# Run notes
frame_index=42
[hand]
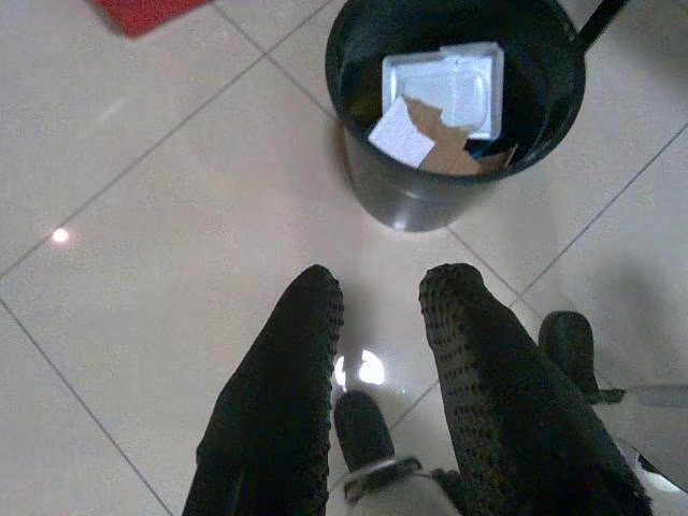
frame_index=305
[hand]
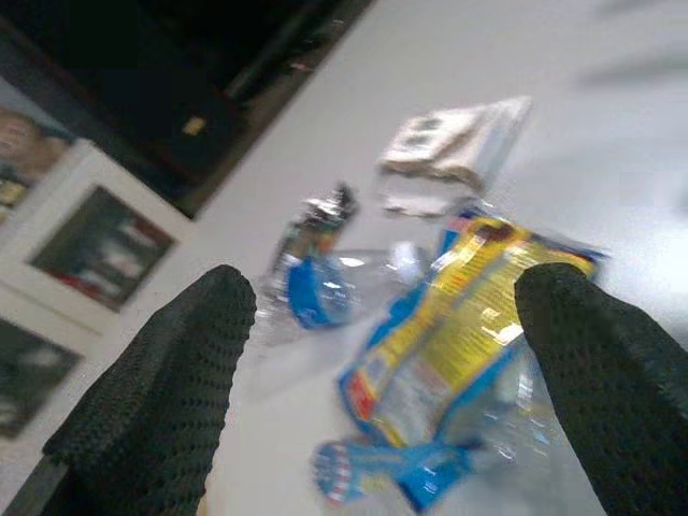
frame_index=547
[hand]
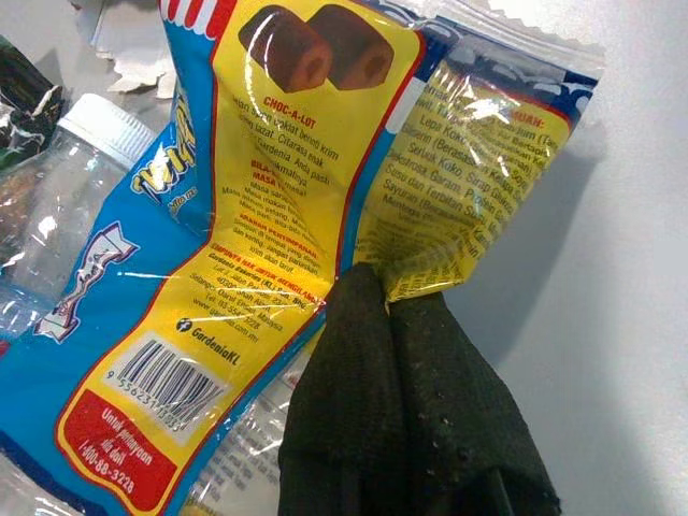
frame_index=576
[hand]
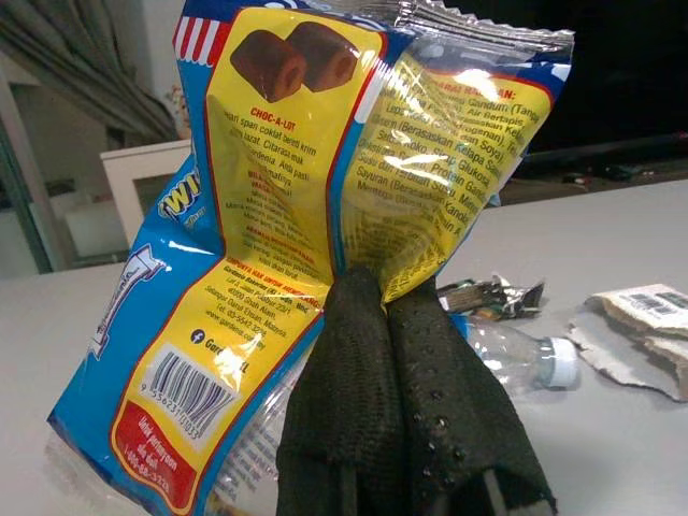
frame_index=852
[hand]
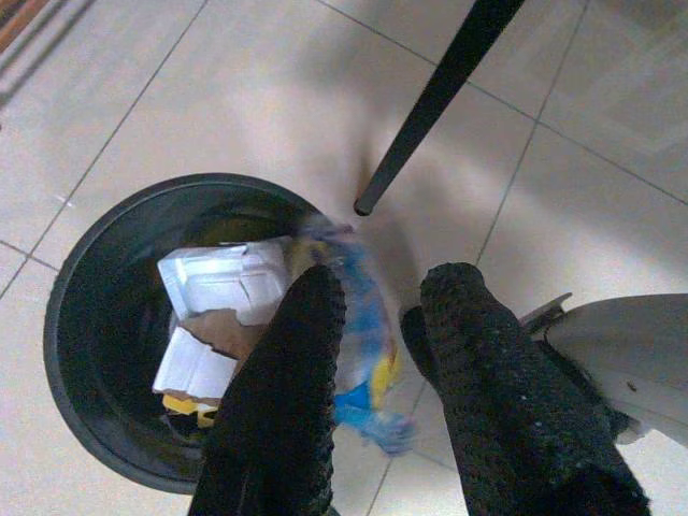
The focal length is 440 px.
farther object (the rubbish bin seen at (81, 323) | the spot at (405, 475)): spot at (405, 475)
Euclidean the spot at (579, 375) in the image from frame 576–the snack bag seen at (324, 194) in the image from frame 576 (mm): 257
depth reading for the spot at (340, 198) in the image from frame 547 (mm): 89
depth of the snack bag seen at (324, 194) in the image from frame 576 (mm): 94
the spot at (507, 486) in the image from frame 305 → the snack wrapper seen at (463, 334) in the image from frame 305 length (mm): 66
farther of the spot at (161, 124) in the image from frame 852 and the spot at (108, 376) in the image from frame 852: spot at (161, 124) in the image from frame 852
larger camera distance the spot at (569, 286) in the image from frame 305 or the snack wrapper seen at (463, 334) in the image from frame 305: snack wrapper seen at (463, 334) in the image from frame 305
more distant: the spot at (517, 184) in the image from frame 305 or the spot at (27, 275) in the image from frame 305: spot at (27, 275) in the image from frame 305
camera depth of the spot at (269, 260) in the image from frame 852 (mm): 439
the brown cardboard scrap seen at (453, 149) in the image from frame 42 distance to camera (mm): 547
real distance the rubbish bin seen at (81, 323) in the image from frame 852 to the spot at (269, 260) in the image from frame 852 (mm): 172
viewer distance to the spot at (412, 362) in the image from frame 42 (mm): 633
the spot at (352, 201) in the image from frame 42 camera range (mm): 670
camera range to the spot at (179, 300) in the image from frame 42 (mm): 644
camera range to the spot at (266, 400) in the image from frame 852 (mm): 64
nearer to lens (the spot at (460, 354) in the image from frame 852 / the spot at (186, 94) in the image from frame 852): spot at (460, 354) in the image from frame 852
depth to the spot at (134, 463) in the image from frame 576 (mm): 122
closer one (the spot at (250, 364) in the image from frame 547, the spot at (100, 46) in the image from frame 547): spot at (250, 364) in the image from frame 547
